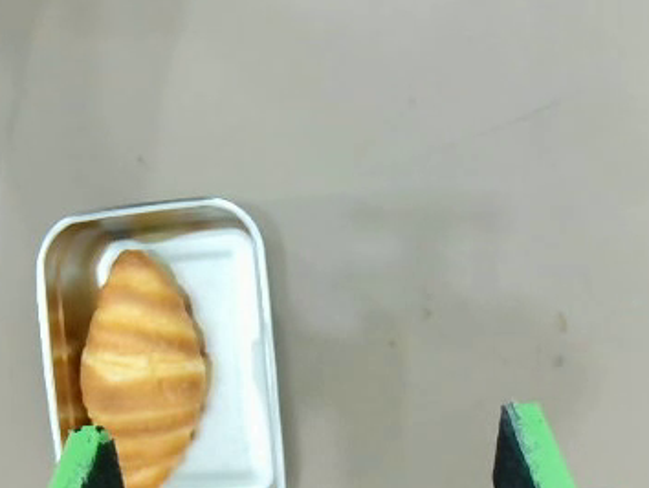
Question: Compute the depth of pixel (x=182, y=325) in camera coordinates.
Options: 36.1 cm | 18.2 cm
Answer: 36.1 cm

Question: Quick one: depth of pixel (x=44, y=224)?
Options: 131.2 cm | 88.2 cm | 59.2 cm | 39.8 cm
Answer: 39.8 cm

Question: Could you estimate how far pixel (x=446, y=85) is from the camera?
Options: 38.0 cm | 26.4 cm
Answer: 38.0 cm

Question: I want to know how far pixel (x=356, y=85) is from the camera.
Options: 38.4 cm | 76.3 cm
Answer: 38.4 cm

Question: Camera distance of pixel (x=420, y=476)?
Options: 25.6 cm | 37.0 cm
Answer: 37.0 cm

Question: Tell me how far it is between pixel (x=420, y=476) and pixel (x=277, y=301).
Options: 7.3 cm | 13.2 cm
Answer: 13.2 cm

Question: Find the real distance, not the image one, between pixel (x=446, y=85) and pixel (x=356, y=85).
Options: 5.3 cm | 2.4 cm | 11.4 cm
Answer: 5.3 cm

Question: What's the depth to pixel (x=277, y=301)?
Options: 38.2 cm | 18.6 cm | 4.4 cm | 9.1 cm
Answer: 38.2 cm

